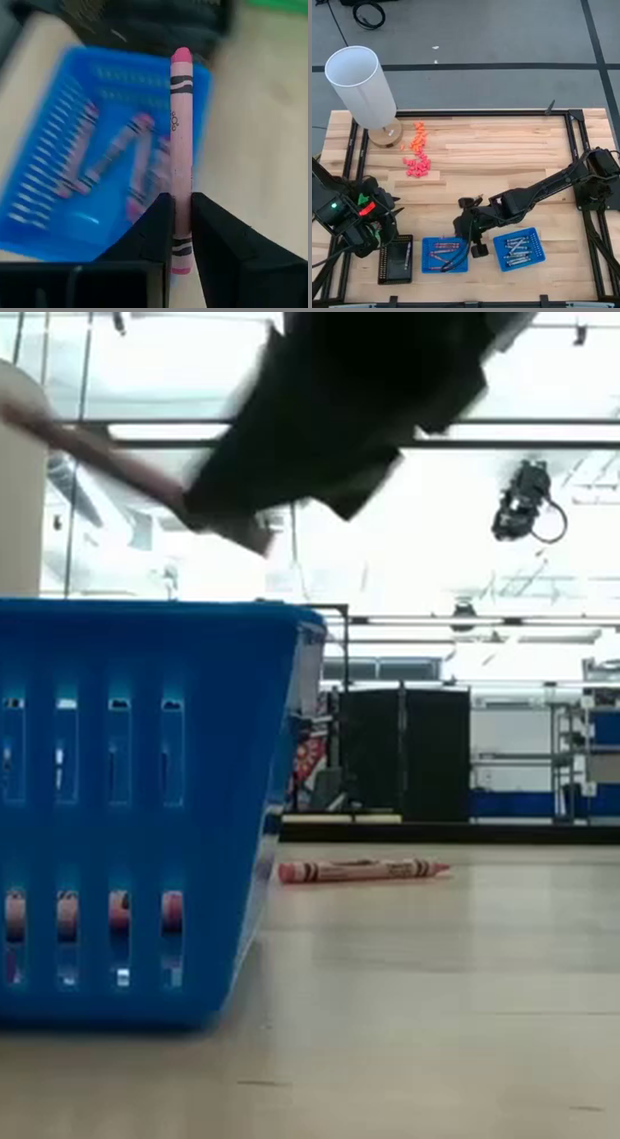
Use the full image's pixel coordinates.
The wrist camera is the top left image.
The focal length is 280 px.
Input: what sideways move puts the gripper in line with the pink crayon at (181, 128), in centimetres?
Output: left by 0.3 centimetres
